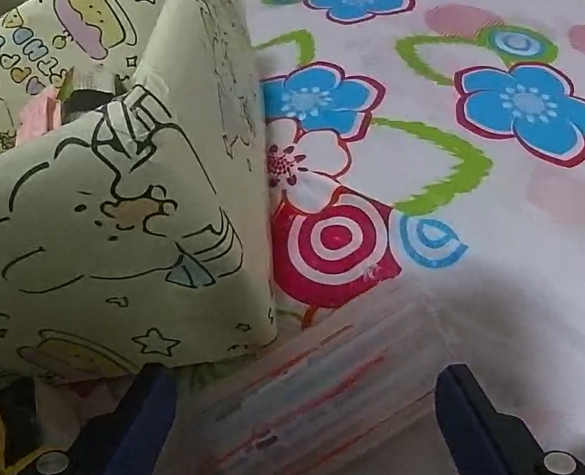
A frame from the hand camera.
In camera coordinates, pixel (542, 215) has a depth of 15.2 cm.
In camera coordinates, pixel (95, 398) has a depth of 14.4 cm.
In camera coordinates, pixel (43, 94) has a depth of 14.5 cm.
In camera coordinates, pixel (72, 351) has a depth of 12.5 cm.
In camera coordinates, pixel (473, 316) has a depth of 13.5 cm.
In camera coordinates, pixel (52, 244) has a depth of 8.7 cm.
